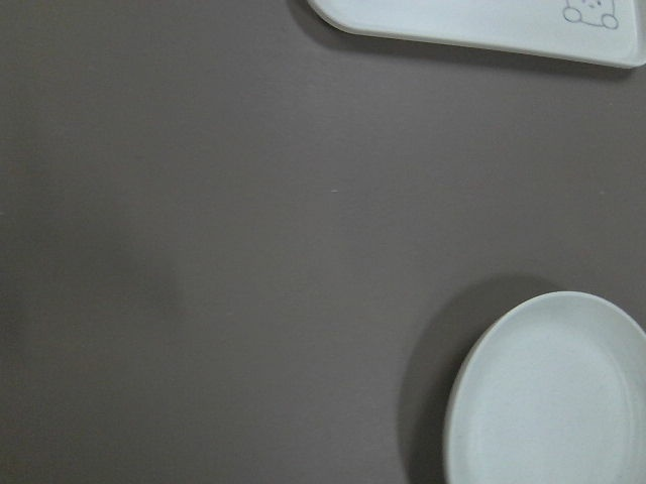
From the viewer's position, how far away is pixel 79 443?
0.240 meters

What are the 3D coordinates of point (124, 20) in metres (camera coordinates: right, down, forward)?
(-0.116, -0.129, 0.270)

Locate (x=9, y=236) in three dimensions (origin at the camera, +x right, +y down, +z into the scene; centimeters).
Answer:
(-16.2, -0.4, 23.9)

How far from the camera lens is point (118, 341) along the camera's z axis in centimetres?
25.1

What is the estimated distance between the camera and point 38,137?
24.8cm

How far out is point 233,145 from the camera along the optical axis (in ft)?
0.925

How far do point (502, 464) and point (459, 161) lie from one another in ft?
0.655

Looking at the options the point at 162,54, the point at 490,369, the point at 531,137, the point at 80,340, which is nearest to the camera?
the point at 80,340

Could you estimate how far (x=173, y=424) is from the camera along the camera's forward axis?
0.255m

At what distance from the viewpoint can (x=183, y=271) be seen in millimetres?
265

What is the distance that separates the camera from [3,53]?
0.816 feet

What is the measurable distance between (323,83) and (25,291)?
0.209m

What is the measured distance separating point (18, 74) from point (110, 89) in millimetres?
46

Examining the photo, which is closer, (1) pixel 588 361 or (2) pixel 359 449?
(2) pixel 359 449

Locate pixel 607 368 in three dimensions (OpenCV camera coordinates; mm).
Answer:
(194, 86, 323)

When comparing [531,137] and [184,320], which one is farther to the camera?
[531,137]

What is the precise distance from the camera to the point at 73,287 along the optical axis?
0.808ft

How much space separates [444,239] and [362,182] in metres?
0.068

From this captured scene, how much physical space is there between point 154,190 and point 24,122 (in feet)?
0.241

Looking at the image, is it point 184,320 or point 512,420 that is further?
point 512,420

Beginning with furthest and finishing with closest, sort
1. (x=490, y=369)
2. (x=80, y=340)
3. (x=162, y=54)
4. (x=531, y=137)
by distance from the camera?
(x=531, y=137) > (x=490, y=369) > (x=162, y=54) > (x=80, y=340)

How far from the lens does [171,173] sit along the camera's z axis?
0.269 meters

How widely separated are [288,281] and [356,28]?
0.174 meters
